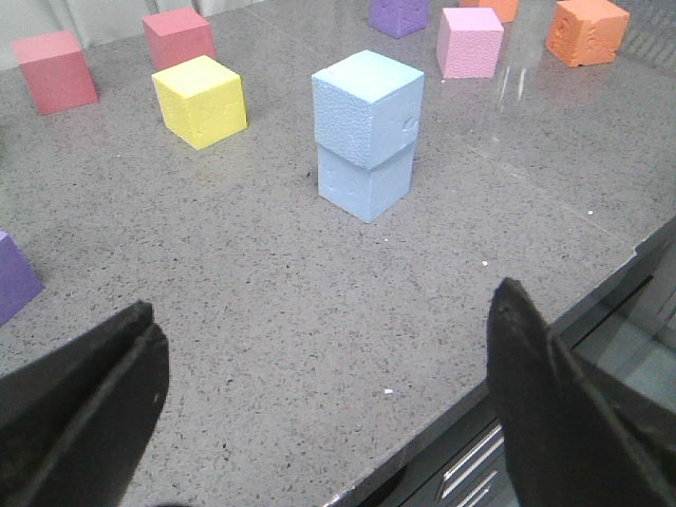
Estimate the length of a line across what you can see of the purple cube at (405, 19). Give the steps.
Actual size ≈ 8.1 cm
Edges: (369, 19), (428, 19)
Size in pixels = 428 - 369 = 59 px
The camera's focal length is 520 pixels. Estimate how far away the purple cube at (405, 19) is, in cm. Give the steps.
Distance = focal length · actual size / size in pixels = 520 · 8.1 / 59 = 71.4 cm
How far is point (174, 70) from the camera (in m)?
0.511
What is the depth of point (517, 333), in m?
0.096
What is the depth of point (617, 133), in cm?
53.8
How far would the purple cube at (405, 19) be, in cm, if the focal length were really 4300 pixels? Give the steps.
Distance = focal length · actual size / size in pixels = 4300 · 8.1 / 59 = 590.3 cm
